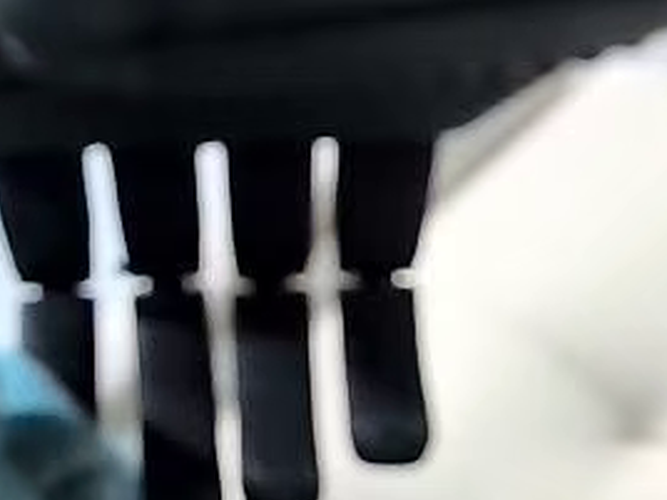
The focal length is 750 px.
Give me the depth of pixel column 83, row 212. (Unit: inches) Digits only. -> 4.1
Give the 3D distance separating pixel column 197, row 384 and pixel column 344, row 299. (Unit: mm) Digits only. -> 26
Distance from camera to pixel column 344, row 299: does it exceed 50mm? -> Yes.
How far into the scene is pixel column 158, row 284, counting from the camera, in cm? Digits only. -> 10.9
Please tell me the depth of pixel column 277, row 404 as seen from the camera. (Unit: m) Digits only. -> 0.114
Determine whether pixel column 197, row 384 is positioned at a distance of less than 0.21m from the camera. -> Yes.
